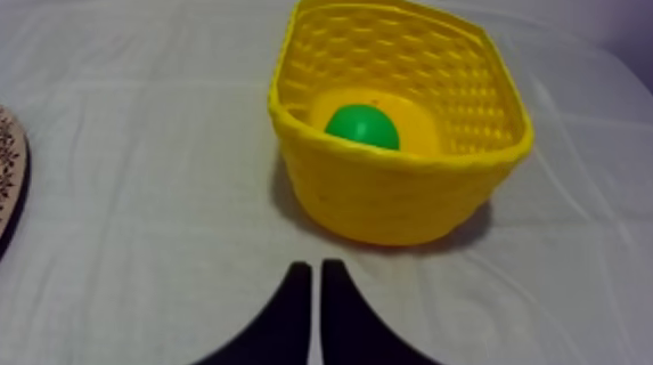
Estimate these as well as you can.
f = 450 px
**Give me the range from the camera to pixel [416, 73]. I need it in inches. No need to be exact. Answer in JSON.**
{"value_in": 17}

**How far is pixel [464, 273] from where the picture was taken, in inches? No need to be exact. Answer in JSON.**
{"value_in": 13}

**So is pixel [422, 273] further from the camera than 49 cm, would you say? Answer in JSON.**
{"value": false}

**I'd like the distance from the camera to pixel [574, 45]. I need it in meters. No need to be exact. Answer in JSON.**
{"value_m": 0.67}

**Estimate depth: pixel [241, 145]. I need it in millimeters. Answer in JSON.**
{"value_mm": 380}

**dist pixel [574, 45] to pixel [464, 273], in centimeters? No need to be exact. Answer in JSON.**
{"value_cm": 57}

